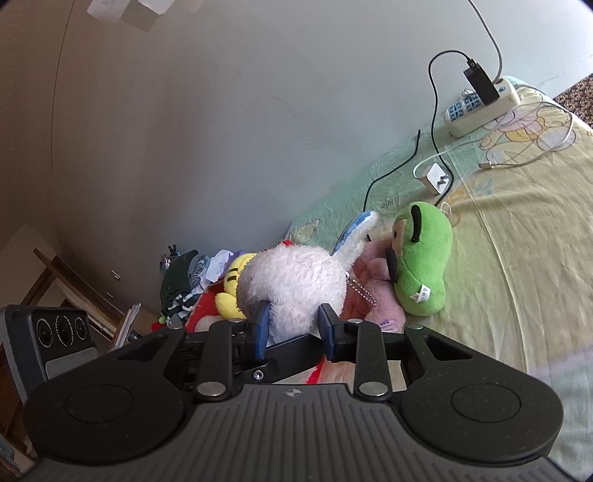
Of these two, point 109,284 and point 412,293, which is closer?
point 412,293

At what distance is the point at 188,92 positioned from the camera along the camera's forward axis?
0.68 metres

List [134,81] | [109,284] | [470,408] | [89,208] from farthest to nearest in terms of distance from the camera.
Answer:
[109,284] > [89,208] > [134,81] > [470,408]

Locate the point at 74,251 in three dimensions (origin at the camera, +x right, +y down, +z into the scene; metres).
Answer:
(-1.842, 0.091, 1.762)

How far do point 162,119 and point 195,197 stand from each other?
1.028ft

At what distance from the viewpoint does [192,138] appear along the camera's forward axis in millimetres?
785

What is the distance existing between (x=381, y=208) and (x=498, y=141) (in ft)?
0.85

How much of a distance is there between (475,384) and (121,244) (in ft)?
5.55

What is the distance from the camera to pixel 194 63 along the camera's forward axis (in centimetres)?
60.9

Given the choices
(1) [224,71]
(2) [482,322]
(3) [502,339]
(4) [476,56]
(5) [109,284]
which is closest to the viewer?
(3) [502,339]

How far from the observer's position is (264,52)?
559 mm

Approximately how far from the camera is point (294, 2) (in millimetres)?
454

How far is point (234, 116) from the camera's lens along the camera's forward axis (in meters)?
0.70

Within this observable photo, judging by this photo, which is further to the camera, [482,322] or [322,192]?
[322,192]

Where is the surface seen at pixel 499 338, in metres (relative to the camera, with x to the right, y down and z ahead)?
(0.181, 0.087, 0.184)

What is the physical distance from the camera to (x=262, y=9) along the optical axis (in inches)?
18.84

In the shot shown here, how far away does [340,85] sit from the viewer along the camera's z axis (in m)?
0.58

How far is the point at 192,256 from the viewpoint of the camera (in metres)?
1.00

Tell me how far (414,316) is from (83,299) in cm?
218.5

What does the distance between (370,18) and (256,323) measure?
0.64 metres

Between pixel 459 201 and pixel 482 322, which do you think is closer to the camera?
pixel 482 322

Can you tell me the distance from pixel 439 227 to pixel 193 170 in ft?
2.67

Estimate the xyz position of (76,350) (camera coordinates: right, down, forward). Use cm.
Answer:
(-15.5, 7.8, 13.9)
